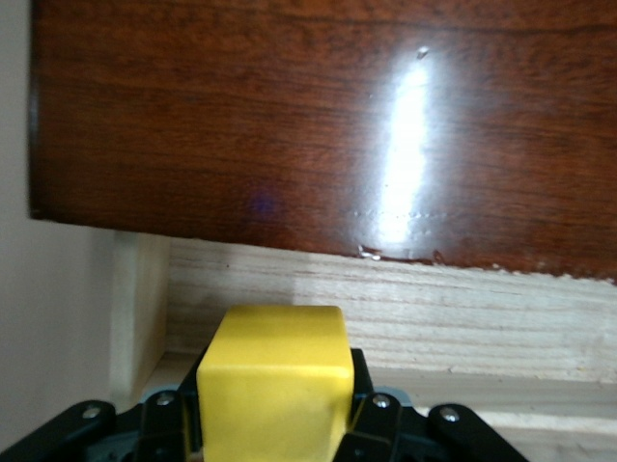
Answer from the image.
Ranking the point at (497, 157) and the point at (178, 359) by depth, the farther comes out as the point at (178, 359).
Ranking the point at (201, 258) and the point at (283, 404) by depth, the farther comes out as the point at (201, 258).
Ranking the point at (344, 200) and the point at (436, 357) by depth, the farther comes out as the point at (436, 357).
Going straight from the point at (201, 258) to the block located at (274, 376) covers 10.5 centimetres.
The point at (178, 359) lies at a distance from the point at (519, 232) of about 17.9 centimetres.
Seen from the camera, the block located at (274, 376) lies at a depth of 11.7 centimetres.
